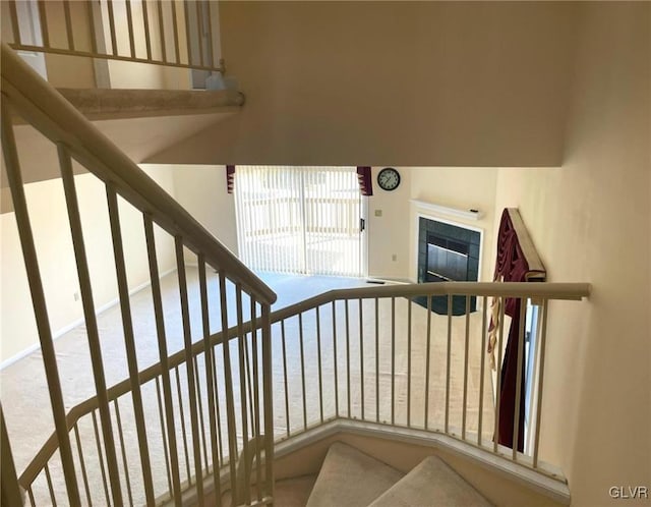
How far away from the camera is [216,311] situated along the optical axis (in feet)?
21.4

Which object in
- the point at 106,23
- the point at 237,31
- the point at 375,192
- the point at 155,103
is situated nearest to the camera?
the point at 155,103

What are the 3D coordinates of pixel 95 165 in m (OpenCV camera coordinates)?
(-0.38, -0.14, 0.77)

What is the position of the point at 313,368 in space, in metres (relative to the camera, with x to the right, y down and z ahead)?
(-0.13, 1.25, 5.16)

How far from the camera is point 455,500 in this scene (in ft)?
6.87

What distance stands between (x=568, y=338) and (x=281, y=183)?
6.07 metres

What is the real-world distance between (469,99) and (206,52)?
1.47 meters

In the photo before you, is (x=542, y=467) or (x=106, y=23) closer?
(x=542, y=467)

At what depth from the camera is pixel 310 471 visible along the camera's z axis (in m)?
2.58

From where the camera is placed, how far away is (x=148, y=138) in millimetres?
2311

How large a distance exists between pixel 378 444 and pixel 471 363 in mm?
3206

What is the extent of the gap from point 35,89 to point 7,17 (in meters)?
3.49

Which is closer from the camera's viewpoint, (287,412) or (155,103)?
(155,103)

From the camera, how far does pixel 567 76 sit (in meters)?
2.17

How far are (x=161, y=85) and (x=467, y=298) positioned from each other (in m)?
5.01

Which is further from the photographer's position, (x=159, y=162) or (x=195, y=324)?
(x=195, y=324)

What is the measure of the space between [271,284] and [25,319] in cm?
343

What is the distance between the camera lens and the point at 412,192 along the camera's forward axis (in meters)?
7.33

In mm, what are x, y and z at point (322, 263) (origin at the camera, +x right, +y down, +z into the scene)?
(-44, 165, 8062)

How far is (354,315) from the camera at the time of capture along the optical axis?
6.64 m

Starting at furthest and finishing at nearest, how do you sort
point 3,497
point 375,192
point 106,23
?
point 375,192 → point 106,23 → point 3,497

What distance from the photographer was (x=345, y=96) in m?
2.40

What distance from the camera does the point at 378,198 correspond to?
747 cm
